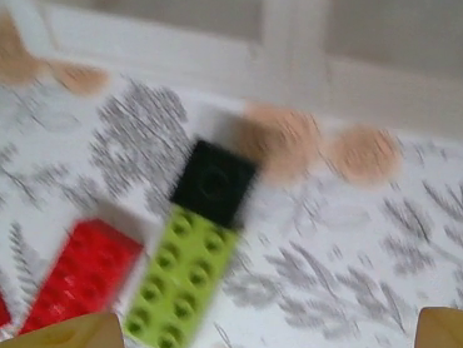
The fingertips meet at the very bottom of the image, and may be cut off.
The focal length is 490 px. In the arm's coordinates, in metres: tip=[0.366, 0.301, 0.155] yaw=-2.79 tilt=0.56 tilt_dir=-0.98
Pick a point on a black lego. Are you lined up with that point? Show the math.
Black lego: at (214, 182)
Going straight down, the gripper lands at: (311, 254)
Gap right in the image: about -0.039 m
Gap up in the image: about 0.035 m
Image right, in the arm's axes = (cos(yaw), sin(yaw)) = (cos(-2.79), sin(-2.79)) = (-0.939, -0.344)
Image up, in the arm's axes = (-sin(yaw), cos(yaw)) = (0.344, -0.939)
Move = gap right * image right + gap up * image up = -0.039 * (-0.939, -0.344) + 0.035 * (0.344, -0.939) = (0.049, -0.019) m
Goal = tip + move = (0.366, 0.301) + (0.049, -0.019) = (0.415, 0.282) m
Distance to move = sqrt(0.049^2 + (-0.019)^2) = 0.053 m
Lined up (within 0.02 m)? 0.053 >= 0.02, so no
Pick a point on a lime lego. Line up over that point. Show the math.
Lime lego: at (183, 281)
Going straight down, the gripper lands at: (311, 254)
Gap right in the image: about -0.055 m
Gap up in the image: about -0.008 m
Image right, in the arm's axes = (cos(yaw), sin(yaw)) = (cos(-2.79), sin(-2.79)) = (-0.939, -0.344)
Image up, in the arm's axes = (-sin(yaw), cos(yaw)) = (0.344, -0.939)
Move = gap right * image right + gap up * image up = -0.055 * (-0.939, -0.344) + (-0.008) * (0.344, -0.939) = (0.049, 0.026) m
Goal = tip + move = (0.366, 0.301) + (0.049, 0.026) = (0.415, 0.327) m
Distance to move = sqrt(0.049^2 + 0.026^2) = 0.055 m
Lined up to begin with (within 0.02 m)? 0.055 >= 0.02, so no
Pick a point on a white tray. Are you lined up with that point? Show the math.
White tray: at (292, 11)
Going straight down, the gripper lands at: (311, 254)
Gap right in the image: about 0.000 m
Gap up in the image: about 0.090 m
Image right, in the arm's axes = (cos(yaw), sin(yaw)) = (cos(-2.79), sin(-2.79)) = (-0.939, -0.344)
Image up, in the arm's axes = (-sin(yaw), cos(yaw)) = (0.344, -0.939)
Move = gap right * image right + gap up * image up = 0.000 * (-0.939, -0.344) + 0.090 * (0.344, -0.939) = (0.031, -0.085) m
Goal = tip + move = (0.366, 0.301) + (0.031, -0.085) = (0.397, 0.216) m
Distance to move = sqrt(0.031^2 + (-0.085)^2) = 0.090 m
Lined up (within 0.02 m)? 0.090 >= 0.02, so no
